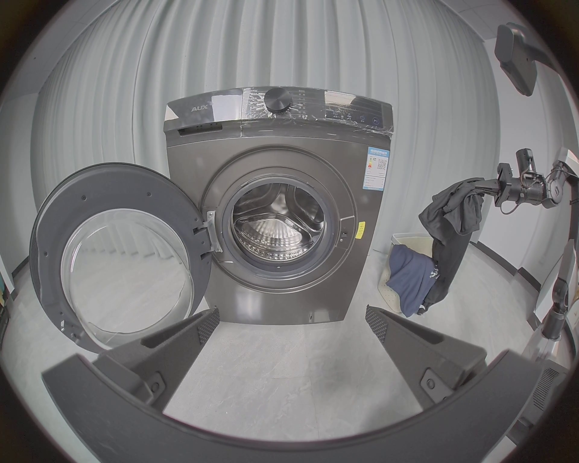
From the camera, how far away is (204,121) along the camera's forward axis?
0.291 metres

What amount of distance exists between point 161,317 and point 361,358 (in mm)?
718

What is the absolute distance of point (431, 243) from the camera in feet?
2.503

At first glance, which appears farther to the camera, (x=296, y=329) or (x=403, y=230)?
(x=403, y=230)

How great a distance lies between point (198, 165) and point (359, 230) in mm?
480

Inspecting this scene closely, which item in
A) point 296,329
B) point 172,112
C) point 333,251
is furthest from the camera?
point 296,329

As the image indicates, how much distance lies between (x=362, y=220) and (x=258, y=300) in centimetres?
46.2

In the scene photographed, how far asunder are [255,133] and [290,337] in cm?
74.4

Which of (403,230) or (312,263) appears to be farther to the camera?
(403,230)

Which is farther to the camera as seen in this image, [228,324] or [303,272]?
[228,324]

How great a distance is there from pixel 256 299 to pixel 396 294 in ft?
2.141

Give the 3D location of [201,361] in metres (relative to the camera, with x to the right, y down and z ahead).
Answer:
(-0.346, 0.518, 0.453)

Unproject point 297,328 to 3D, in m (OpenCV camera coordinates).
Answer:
(0.038, 0.441, 0.640)

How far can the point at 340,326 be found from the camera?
2.106ft

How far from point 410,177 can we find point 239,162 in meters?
1.139

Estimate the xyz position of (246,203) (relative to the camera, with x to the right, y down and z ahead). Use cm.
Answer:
(-19.6, -12.7, 69.6)

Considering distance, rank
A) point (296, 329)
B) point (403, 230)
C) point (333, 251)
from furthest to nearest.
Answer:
point (403, 230) > point (296, 329) > point (333, 251)

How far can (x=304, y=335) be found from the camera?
0.604 m

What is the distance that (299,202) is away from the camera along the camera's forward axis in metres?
0.712

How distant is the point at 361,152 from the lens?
34.5 centimetres

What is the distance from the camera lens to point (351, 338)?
0.582 metres

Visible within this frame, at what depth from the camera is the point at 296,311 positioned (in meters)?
0.593

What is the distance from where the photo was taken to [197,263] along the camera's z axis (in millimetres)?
386
